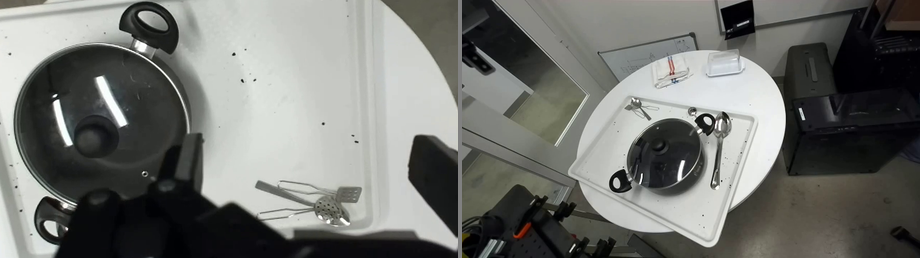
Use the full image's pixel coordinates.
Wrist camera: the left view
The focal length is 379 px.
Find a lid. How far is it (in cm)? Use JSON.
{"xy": [135, 108], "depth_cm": 60.5}
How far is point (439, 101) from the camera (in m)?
0.626
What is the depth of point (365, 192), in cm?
65.4
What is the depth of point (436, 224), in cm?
66.7
